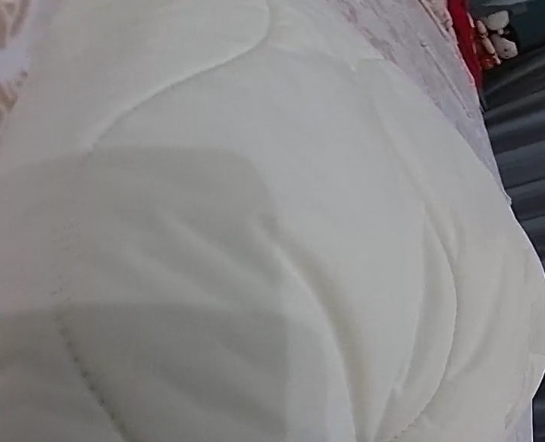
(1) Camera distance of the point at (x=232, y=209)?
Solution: 8.8 centimeters
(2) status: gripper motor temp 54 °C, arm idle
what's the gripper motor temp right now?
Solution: It's 54 °C
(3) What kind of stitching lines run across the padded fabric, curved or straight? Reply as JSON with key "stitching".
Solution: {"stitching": "curved"}
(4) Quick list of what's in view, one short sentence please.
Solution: A large padded fabric item on a patterned cloth, dark grey folded fabric at the right, and something red with small plush-like figures in the top right corner.
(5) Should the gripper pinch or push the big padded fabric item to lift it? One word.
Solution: Pinch
